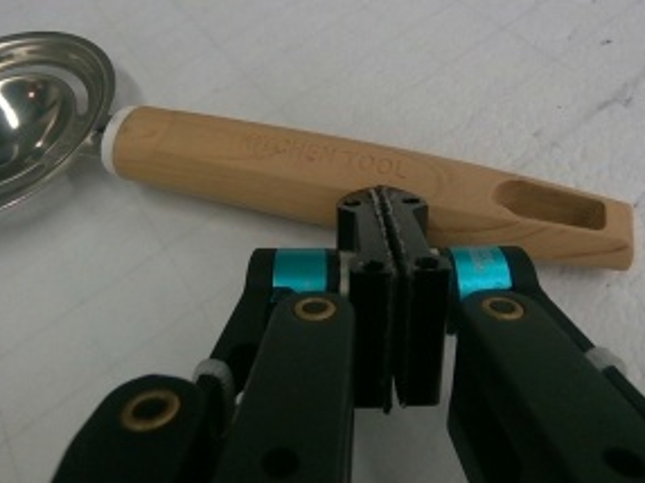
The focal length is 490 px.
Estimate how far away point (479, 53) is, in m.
0.14
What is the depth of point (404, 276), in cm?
7.1
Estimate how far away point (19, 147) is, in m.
0.14
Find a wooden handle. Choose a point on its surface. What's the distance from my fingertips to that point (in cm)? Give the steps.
Where the fingertips would meet: pixel (365, 240), depth ≈ 11.2 cm
Wooden handle: pixel (283, 172), depth ≈ 11.0 cm
Ahead = object depth - fingertip depth = 11.0 - 11.2 = -0.2 cm
Right of the fingertips ≈ -1.9 cm
Down from the fingertips ≈ -1.5 cm
Straight-line distance = √(ahead² + right² + down²) = √((-0.2)² + (-1.9)² + (-1.5)²) = 2.4 cm
